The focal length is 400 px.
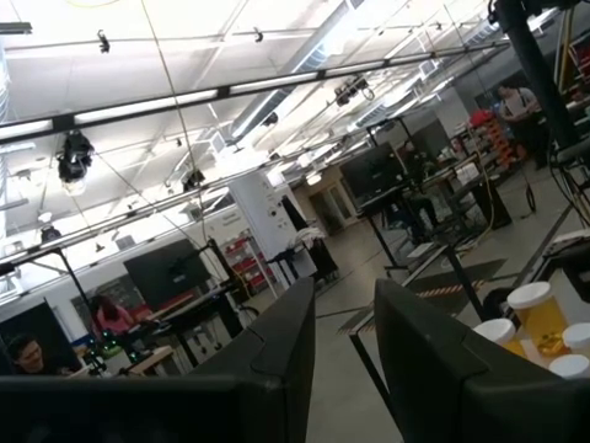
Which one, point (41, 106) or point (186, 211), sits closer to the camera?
point (41, 106)

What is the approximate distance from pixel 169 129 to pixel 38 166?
1272 mm

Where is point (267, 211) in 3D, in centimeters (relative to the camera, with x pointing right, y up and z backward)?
(-34.3, 13.1, -503.1)

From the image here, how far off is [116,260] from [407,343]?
5.091 metres

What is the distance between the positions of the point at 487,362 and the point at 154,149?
4.839 metres

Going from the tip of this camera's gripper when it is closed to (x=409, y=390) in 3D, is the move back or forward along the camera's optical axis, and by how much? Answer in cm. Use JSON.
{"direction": "back", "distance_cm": 3.4}

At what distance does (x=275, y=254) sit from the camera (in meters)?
4.931

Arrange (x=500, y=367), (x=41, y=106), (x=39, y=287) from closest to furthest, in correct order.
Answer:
(x=500, y=367)
(x=41, y=106)
(x=39, y=287)

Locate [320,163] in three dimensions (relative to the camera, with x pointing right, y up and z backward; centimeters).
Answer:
(33.3, 76.3, -521.5)

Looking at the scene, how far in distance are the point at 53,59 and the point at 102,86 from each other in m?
0.519

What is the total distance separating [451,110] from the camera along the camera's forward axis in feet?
15.929

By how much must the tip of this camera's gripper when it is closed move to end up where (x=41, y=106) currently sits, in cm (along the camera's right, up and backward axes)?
(-198.1, 91.2, -303.3)

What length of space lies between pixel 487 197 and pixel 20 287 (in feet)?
16.233

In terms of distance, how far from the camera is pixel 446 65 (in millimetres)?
4794

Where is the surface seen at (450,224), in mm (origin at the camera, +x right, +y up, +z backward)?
(1566, -31, -3945)

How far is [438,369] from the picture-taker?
0.065m

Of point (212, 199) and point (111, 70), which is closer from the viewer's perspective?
point (111, 70)

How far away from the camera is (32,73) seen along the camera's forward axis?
281.2cm

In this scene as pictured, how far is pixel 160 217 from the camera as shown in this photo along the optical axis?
488.4 cm

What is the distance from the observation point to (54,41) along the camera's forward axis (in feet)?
8.662

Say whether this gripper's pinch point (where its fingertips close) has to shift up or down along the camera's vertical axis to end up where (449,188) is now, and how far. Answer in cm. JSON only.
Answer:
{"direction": "up", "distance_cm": 34.2}

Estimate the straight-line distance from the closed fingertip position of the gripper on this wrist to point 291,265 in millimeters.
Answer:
4768

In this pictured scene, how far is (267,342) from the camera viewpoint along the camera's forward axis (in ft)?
0.228

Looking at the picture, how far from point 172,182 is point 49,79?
2144 millimetres

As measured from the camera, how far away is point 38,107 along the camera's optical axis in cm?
313.7

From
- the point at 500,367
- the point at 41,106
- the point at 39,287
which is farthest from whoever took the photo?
the point at 39,287

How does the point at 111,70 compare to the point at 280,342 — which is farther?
the point at 111,70
